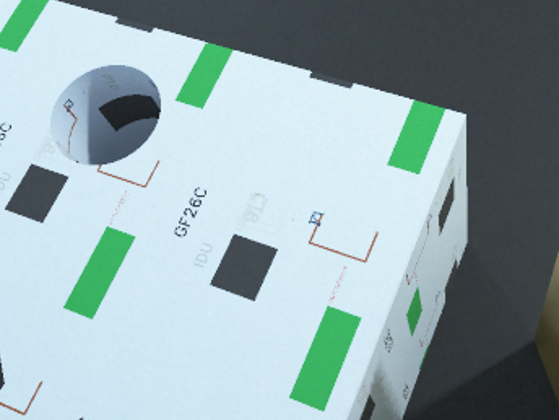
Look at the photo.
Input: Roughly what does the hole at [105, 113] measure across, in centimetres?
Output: 2.8
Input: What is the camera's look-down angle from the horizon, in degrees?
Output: 63
